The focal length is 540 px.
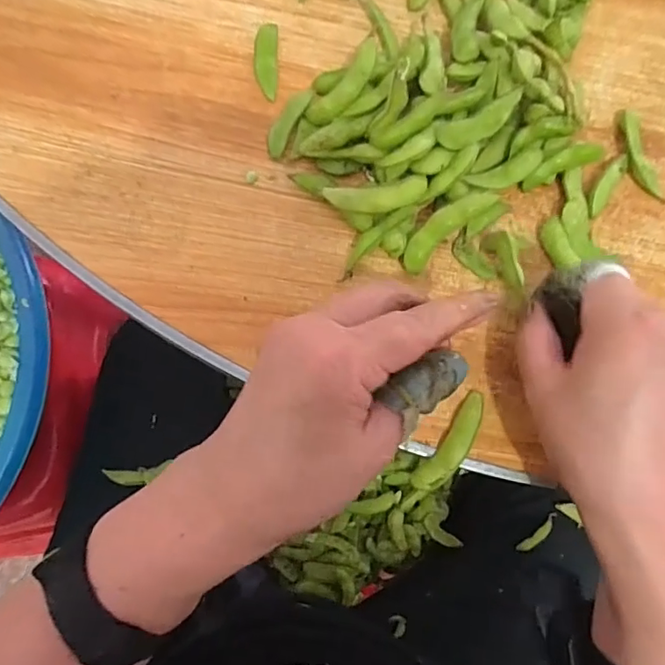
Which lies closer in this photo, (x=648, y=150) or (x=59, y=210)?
(x=59, y=210)

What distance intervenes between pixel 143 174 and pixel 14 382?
0.657ft

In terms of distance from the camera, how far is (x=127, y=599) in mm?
211

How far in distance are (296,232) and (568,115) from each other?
16.0 centimetres

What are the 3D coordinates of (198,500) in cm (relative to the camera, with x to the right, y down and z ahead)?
(-5.4, 6.8, 21.2)

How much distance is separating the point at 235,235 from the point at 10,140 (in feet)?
0.42

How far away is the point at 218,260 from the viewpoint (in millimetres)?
295

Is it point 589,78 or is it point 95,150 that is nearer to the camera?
point 95,150

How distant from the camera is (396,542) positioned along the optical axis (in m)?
0.48

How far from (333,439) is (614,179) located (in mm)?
233

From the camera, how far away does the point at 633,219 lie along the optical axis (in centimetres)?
32.0

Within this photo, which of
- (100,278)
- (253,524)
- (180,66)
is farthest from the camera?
(180,66)

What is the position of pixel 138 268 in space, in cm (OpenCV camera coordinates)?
(-10.2, -3.2, 28.9)

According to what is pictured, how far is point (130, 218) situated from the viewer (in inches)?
11.62

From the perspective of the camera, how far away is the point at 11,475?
1.250 feet

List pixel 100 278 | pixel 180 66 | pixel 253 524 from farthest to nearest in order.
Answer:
pixel 180 66 → pixel 100 278 → pixel 253 524

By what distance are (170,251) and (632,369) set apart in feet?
0.76

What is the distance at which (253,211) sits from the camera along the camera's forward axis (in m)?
0.30

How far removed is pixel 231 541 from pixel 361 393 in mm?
81

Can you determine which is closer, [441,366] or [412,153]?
[441,366]

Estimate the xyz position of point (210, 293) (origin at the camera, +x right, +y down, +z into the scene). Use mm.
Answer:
(-65, -20, 291)

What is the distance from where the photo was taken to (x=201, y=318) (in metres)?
0.29

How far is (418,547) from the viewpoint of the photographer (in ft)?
1.63
